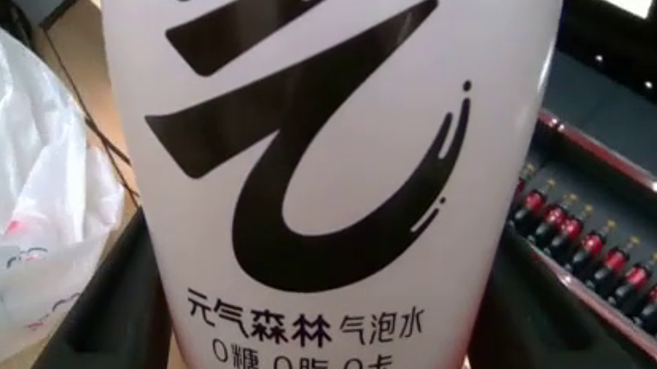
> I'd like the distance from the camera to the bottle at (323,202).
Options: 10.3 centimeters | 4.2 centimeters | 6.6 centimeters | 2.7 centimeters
6.6 centimeters
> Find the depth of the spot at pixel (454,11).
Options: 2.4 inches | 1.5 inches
2.4 inches
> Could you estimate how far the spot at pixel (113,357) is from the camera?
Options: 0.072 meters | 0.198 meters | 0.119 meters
0.072 meters
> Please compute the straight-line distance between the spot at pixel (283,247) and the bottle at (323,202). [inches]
0.3 inches
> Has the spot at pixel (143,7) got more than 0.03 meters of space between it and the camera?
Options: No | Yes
Yes
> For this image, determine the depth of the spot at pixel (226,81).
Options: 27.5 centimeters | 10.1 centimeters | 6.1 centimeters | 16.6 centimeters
6.1 centimeters
